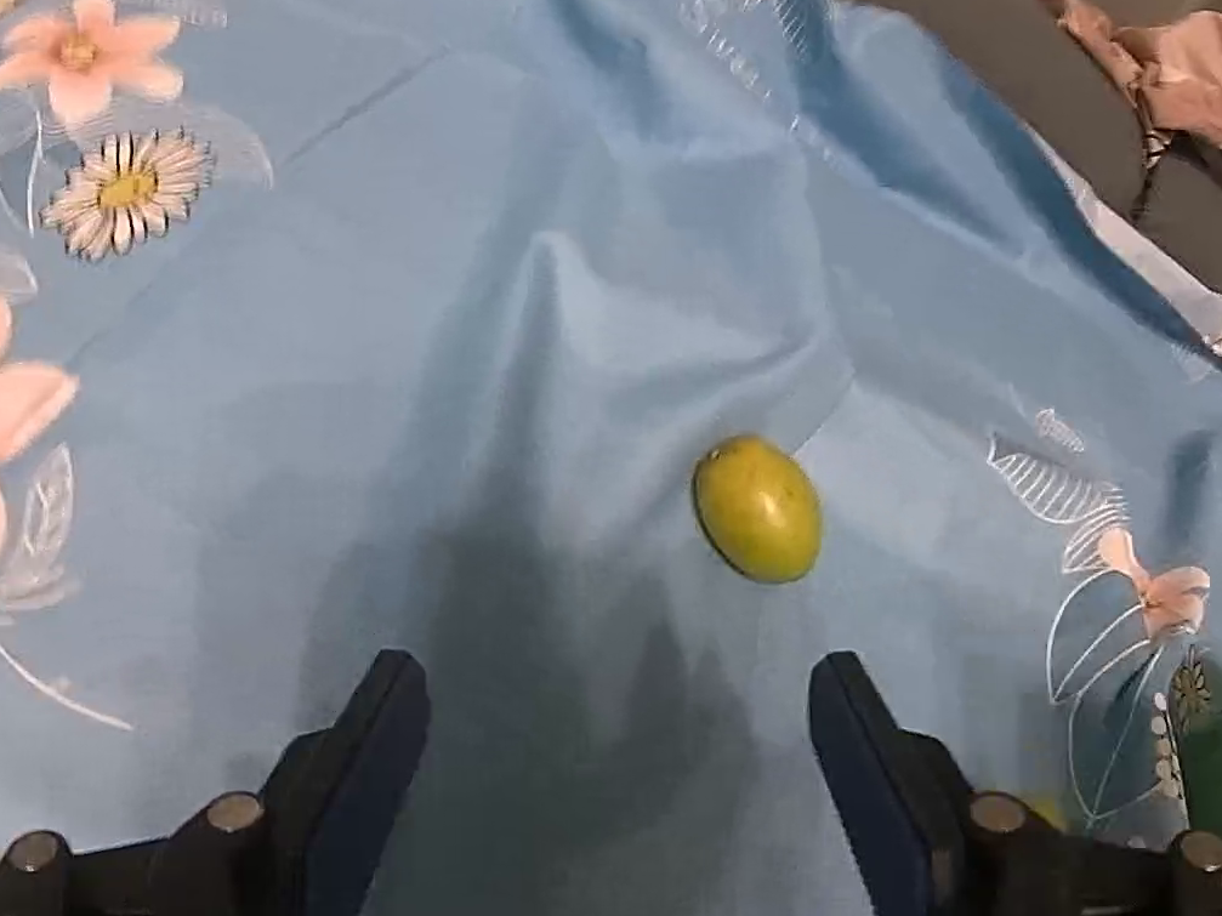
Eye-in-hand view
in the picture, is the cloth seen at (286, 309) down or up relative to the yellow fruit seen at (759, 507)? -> up
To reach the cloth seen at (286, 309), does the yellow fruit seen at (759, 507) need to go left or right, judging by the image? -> left
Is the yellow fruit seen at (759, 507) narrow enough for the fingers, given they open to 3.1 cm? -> nope
